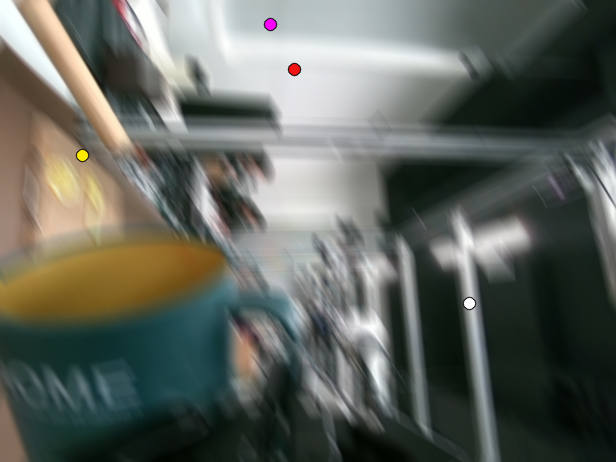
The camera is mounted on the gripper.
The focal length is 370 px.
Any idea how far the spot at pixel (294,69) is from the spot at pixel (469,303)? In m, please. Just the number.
2.87
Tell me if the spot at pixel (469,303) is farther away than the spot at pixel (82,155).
Yes
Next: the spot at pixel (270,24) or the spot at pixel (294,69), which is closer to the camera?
spot at pixel (270,24)
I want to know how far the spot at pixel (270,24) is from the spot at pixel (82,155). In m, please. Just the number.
2.78
